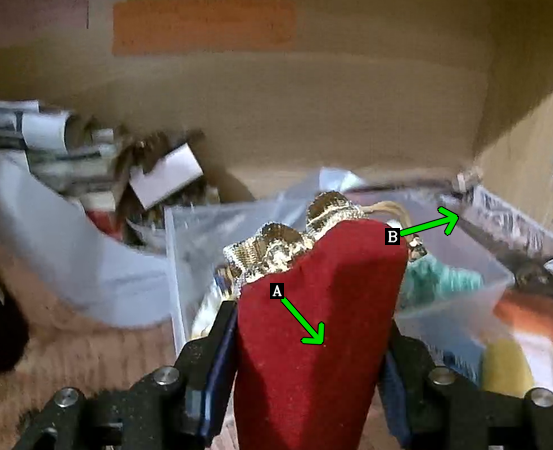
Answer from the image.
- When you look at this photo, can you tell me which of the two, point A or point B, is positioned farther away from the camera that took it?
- point B
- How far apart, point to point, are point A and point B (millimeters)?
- 444 mm
